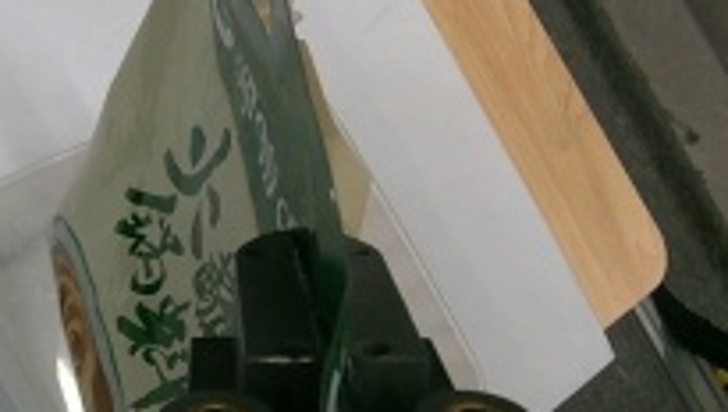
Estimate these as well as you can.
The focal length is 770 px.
Q: Depth reading at point (506, 101)? Report lengths in cm. Tell me briefly.
A: The distance from the camera to point (506, 101) is 44 cm.
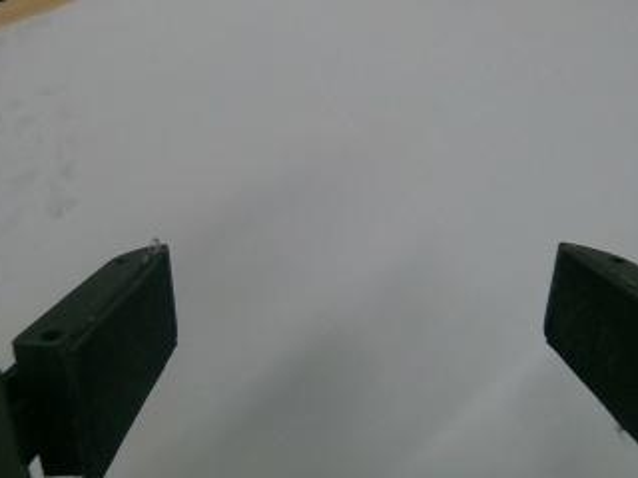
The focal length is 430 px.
Q: Depth reading at point (375, 285)? Report lengths in cm. Tell me briefly.
A: The distance from the camera to point (375, 285) is 16 cm.
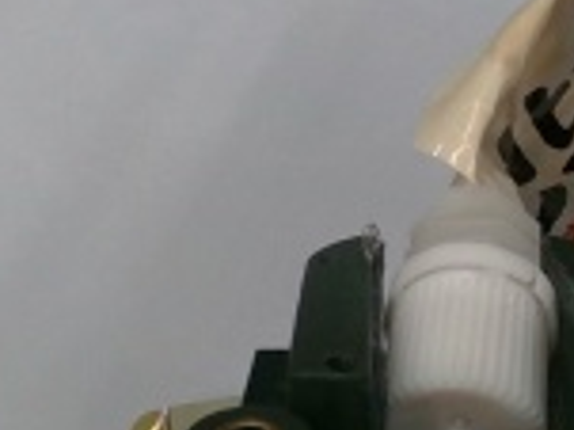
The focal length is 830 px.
Q: Depth reading at point (39, 359)? Report lengths in cm. Tell me briefly.
A: The distance from the camera to point (39, 359) is 31 cm.
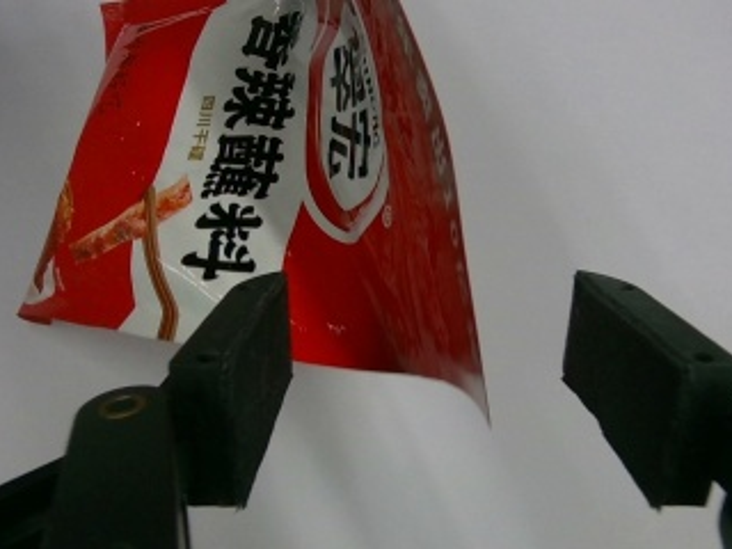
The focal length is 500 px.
Q: Depth reading at point (639, 346)? Report lengths in cm. Tell me briefly.
A: The distance from the camera to point (639, 346) is 8 cm.
